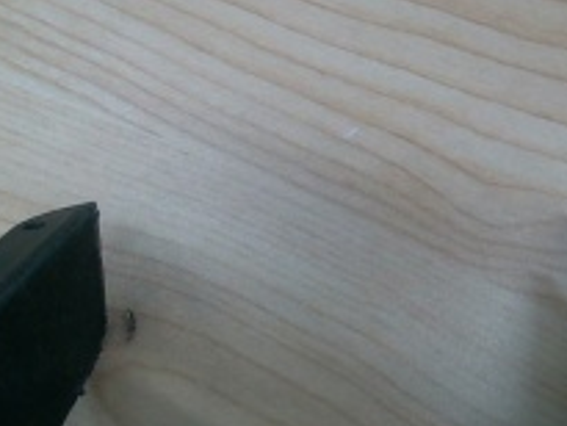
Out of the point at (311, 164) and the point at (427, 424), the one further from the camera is the point at (311, 164).
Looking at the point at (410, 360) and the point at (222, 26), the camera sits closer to the point at (410, 360).
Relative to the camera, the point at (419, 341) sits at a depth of 10 cm.
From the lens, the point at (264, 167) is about 12 cm away.
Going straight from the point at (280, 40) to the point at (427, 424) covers 8 cm.
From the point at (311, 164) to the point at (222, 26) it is 4 cm.
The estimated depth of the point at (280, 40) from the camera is 13 cm.
